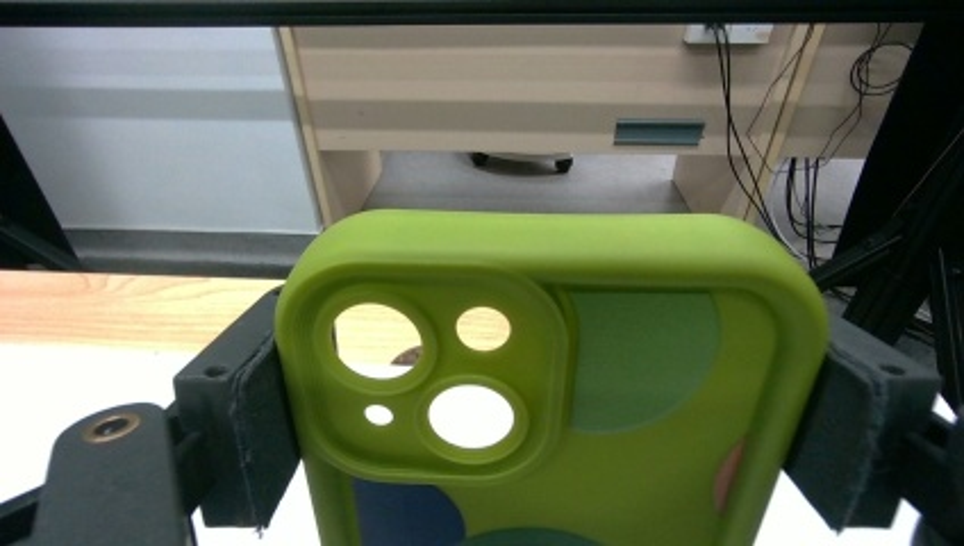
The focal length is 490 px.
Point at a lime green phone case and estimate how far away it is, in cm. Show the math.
Position in the image: (646, 367)
Opposite edges: (287, 378), (812, 378)
Apparent size = 812 - 287 = 525 px
Actual size ≈ 7.9 cm
Depth = focal length · actual size / apparent size = 490 · 7.9 / 525 = 7.4 cm
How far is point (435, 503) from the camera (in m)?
0.087
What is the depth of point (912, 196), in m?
0.936
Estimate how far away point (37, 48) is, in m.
1.191
